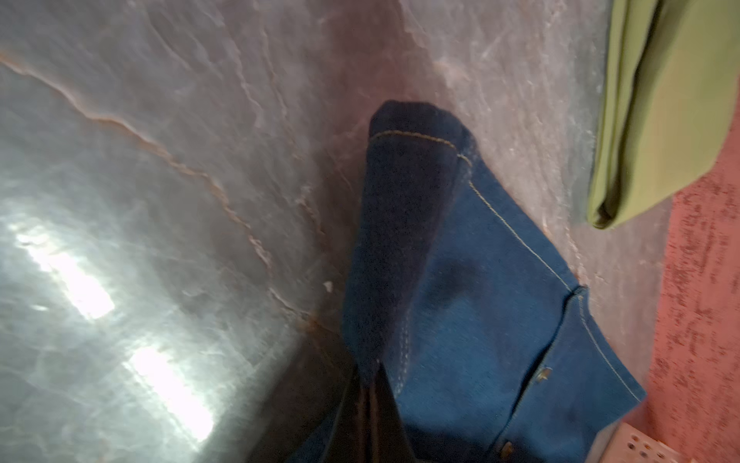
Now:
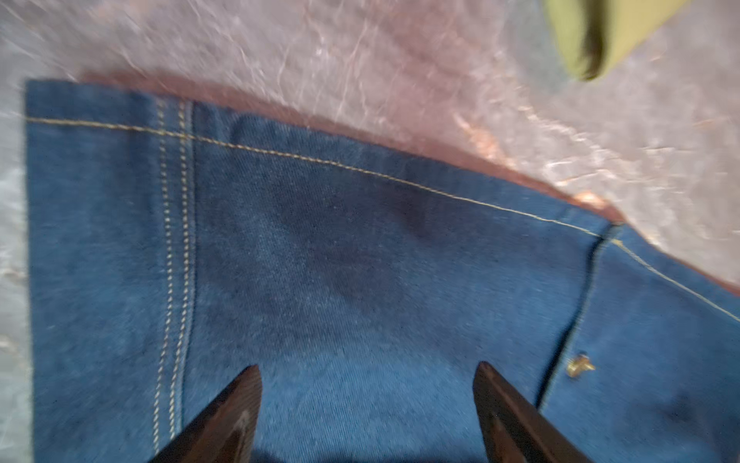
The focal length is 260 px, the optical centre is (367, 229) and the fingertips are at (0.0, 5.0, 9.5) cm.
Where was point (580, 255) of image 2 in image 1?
[561, 300]
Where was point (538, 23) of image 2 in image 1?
[585, 186]
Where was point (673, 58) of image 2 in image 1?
[617, 232]
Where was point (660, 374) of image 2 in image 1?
[567, 389]
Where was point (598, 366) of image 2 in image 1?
[548, 377]
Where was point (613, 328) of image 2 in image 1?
[561, 354]
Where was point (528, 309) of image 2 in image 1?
[532, 330]
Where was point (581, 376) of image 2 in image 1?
[539, 382]
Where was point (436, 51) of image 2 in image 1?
[550, 178]
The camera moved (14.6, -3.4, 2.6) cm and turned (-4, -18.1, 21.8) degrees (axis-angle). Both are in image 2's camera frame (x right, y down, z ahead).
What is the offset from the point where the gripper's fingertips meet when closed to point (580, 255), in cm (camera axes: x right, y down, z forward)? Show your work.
Same point in image 1: (561, 300)
Lens distortion: small
Without the rotation = (561, 300) rotated by (4, 18.1, -21.8) degrees = (748, 179)
Disparity in x = 748 − 580 = 168 px
Pixels from centre = 748 − 367 = 381 px
Depth = (focal length × move right − pixels from centre × move ahead) ÷ disparity = (260 × 14.6 − 381 × 2.6) ÷ 168 = (3796 − 990.6) ÷ 168 = 2805.4 ÷ 168 = 16.7 cm
Right of the camera = (x − centre x) × depth ÷ focal length = (580 − 367) × 16.7 ÷ 260 = 13.7 cm
Down from the camera = (y − centre y) × depth ÷ focal length = (255 − 229) × 16.7 ÷ 260 = 1.7 cm
From the fingertips = (right, down, depth) − fingertips = (13.7, 1.7, 16.7) − (0.0, 5.0, 9.5) = (13.7, -3.3, 7.2) cm
If I closed now, would that point be between the fingertips? no
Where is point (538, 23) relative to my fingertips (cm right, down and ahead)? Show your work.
Same point in image 1: (585, 186)
Lens distortion: small
Without the rotation = (585, 186) rotated by (4, 18.1, -21.8) degrees = (735, 10)
Disparity in x = 735 − 538 = 197 px
Pixels from centre = 735 − 367 = 368 px
Depth = (focal length × move right − pixels from centre × move ahead) ÷ disparity = (260 × 14.6 − 368 × 2.6) ÷ 197 = (3796 − 956.8) ÷ 197 = 2839.2 ÷ 197 = 14.4 cm
Right of the camera ≈ 9.5 cm
Down from the camera ≈ -10.7 cm
From the fingertips = (right, down, depth) − fingertips = (9.5, -10.7, 14.4) − (0.0, 5.0, 9.5) = (9.5, -15.7, 4.9) cm
If I closed now, would that point be between the fingertips? no
